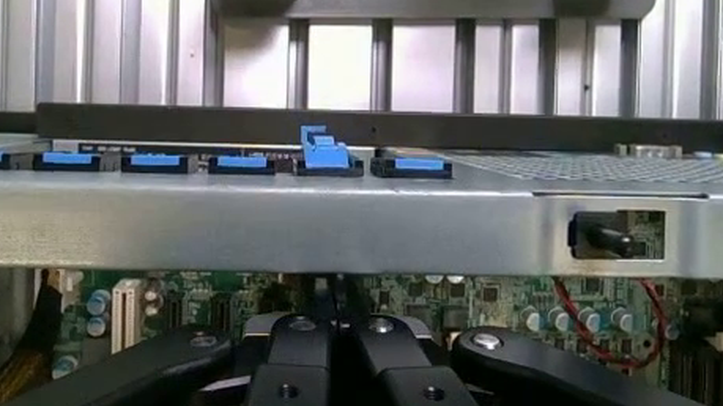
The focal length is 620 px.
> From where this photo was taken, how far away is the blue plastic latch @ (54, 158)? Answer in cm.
around 13.9 cm
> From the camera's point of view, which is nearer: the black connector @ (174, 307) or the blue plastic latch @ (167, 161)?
the blue plastic latch
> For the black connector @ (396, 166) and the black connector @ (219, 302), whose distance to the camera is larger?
the black connector @ (219, 302)
